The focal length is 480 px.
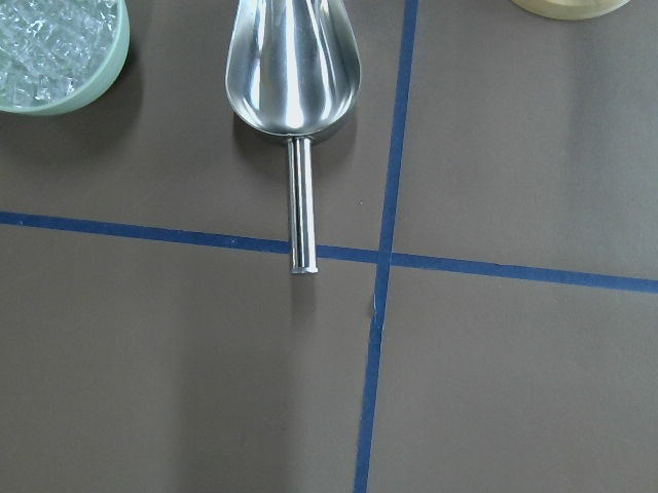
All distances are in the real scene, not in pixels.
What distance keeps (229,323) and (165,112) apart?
174mm

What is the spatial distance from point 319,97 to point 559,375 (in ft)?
0.907

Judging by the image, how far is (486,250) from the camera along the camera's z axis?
36.6 cm

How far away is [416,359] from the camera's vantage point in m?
0.363

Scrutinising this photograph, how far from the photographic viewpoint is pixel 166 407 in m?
0.364

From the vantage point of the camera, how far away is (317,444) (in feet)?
1.184

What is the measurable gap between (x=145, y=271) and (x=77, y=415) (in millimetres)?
122

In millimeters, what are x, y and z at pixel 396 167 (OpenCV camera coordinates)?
(51, -60, 371)

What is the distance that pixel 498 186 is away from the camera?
36.9cm

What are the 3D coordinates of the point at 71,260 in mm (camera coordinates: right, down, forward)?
(-202, 12, 371)

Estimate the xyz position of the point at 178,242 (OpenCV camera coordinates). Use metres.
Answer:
(-0.118, -0.002, 0.371)

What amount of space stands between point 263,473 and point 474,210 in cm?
25.8

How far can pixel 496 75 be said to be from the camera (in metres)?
0.373

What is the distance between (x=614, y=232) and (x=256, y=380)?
298 mm

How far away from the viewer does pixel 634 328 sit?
36.1 cm

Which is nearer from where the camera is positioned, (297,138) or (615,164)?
(297,138)

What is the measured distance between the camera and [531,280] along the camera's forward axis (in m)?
0.365

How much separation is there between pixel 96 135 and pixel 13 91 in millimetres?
60

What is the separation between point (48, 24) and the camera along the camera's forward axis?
34.5 cm

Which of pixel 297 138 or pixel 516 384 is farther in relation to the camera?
pixel 516 384
